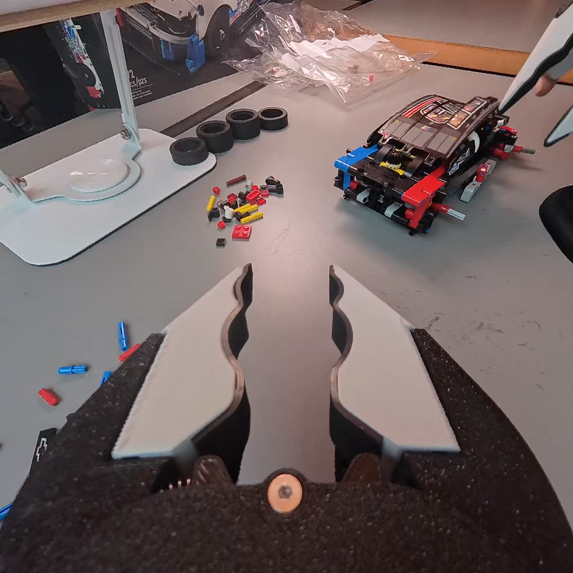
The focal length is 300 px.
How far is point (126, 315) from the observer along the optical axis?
0.238 m

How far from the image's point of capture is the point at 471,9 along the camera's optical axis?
70.4 centimetres

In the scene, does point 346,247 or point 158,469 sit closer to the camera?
point 158,469

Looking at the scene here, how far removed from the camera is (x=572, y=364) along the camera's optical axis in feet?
0.624

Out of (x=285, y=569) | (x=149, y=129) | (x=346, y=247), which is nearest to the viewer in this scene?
(x=285, y=569)

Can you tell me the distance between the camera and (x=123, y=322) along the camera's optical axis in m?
0.234

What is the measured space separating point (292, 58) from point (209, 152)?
25.5 centimetres

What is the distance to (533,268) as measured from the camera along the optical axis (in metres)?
0.245

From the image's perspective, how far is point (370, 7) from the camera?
0.750 metres

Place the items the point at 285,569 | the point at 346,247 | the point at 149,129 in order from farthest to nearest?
the point at 149,129, the point at 346,247, the point at 285,569

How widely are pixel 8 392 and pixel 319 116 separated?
465 mm

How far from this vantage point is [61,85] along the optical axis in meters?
1.636

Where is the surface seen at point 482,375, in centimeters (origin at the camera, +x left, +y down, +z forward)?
(-12.9, 5.9, 18.9)

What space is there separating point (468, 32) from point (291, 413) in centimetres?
77.1

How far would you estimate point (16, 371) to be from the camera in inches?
8.32

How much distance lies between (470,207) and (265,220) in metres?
0.207

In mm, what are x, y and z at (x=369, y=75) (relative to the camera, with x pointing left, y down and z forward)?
(-136, -337, 496)

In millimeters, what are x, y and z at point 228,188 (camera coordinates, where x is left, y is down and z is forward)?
(63, -107, 343)

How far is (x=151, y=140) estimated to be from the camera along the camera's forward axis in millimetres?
415

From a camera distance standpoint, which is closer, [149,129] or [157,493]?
[157,493]

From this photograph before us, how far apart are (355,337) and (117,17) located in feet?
1.832

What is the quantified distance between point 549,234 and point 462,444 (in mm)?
306
